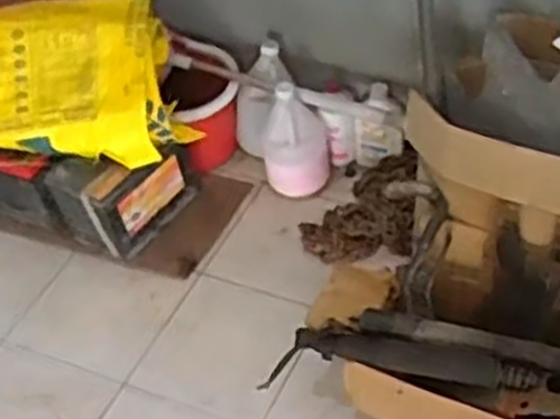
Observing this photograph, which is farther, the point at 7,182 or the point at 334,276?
the point at 7,182

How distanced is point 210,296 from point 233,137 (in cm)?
37.6

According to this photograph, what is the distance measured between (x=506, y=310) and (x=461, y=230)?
0.558ft

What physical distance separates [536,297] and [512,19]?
1.777ft

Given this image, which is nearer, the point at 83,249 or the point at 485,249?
the point at 485,249

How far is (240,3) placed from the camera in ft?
6.455

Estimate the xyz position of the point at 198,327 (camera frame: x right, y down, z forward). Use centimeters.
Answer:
(-16.8, 24.9, 189.1)

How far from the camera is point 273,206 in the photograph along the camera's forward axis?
2000 mm

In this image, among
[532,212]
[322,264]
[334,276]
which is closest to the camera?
[532,212]

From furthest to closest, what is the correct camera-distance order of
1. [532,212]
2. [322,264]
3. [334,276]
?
[322,264]
[334,276]
[532,212]

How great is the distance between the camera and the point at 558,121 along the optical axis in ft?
4.744

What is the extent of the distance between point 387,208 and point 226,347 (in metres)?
0.448

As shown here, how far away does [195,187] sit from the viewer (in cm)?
201.8

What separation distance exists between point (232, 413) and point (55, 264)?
21.35 inches

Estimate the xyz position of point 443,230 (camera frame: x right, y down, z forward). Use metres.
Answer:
(0.301, 0.038, 1.603)

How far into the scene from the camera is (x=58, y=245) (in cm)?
198.2

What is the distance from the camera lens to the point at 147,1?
195.9 centimetres

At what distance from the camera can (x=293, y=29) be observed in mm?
1968

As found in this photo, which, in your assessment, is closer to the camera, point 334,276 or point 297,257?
point 334,276

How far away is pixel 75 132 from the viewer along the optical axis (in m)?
1.796

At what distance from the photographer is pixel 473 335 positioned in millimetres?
1482

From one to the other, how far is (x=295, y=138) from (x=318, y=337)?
50.6 cm

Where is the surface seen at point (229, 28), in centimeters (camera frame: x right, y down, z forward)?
(-10.8, -40.4, 203.4)
